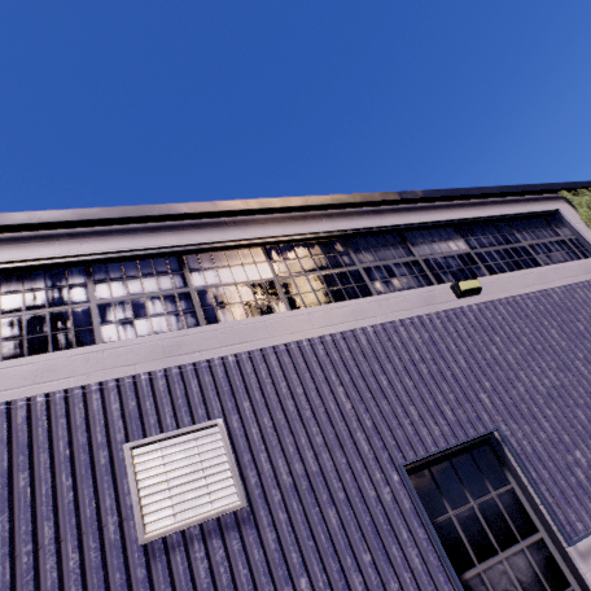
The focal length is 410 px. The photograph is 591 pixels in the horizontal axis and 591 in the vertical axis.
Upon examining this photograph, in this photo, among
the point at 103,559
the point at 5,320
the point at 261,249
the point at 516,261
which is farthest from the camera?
the point at 516,261

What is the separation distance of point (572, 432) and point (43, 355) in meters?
6.72

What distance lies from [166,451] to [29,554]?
133 cm

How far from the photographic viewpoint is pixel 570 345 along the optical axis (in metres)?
6.31

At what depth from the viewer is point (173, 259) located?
20.8ft

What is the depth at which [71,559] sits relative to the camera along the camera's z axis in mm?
3628

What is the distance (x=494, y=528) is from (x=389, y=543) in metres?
1.40

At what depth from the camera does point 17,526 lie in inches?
148

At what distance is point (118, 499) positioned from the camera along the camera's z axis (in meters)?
3.99

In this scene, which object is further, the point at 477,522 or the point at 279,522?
the point at 477,522

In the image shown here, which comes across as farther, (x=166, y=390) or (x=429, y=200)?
(x=429, y=200)

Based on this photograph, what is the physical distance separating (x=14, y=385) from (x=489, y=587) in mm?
5473

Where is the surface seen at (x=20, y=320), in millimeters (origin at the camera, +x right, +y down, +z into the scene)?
(-3226, 335, 5304)

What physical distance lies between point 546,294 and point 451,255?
5.95 ft

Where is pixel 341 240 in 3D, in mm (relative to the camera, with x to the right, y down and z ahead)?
(832, -927, 7268)

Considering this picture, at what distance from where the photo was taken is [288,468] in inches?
173

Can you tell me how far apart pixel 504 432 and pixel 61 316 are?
5814mm

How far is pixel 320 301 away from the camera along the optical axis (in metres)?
6.27

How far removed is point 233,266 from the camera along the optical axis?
21.2 feet

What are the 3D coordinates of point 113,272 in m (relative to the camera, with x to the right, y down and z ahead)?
(-2.43, -0.27, 6.01)

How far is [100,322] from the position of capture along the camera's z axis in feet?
17.9

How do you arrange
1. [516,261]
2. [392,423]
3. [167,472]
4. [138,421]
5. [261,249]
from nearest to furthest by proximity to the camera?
[167,472] → [138,421] → [392,423] → [261,249] → [516,261]

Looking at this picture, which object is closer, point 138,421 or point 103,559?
point 103,559
